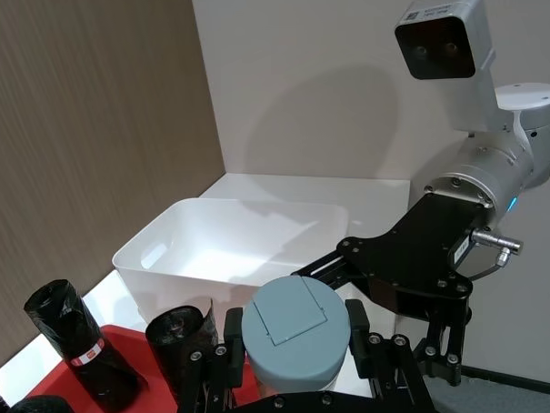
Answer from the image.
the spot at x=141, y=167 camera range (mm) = 706
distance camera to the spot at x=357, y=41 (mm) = 707
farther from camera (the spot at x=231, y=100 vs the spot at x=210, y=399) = spot at x=231, y=100
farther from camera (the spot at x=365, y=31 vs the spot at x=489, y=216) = spot at x=365, y=31
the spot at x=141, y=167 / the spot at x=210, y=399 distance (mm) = 630
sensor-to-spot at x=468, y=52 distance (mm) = 192
